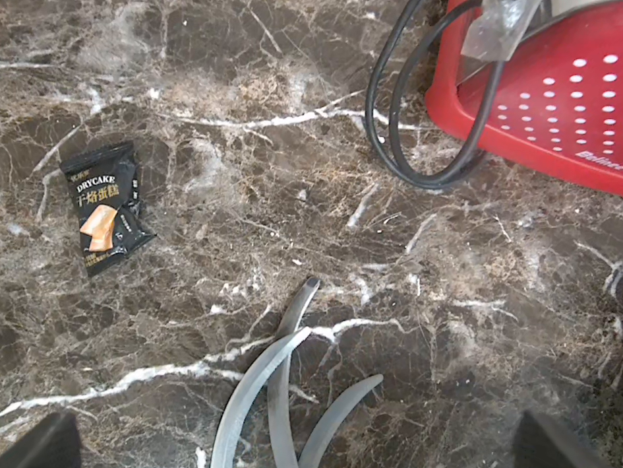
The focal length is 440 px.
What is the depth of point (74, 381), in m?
0.307
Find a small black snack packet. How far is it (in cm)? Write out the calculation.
Pixel: (103, 179)
Edge pixels: (95, 150), (122, 259)
Span in pixels = sqrt((122 - 95)^2 + (259 - 150)^2) = 112 px
Actual span ≈ 7.6 cm
Distance from the camera = focal length * actual span / span in pixels = 440 * 7.6 / 112 = 29.9 cm
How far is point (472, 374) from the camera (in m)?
0.362
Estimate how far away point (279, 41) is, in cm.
37.6
